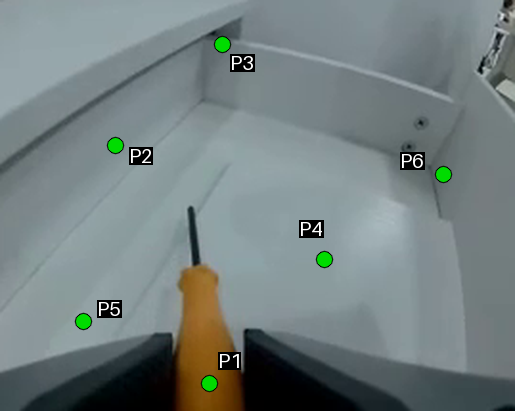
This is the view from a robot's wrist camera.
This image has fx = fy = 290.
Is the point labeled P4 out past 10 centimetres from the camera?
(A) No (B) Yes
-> B
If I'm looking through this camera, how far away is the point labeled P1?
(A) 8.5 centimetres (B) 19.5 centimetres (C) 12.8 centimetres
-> A
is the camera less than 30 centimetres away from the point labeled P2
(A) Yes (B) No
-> A
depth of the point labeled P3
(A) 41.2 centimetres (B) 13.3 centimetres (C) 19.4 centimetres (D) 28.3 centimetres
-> D
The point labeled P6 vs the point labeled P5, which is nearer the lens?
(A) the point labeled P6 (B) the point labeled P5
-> B
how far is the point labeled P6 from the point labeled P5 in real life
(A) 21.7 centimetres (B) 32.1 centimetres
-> B
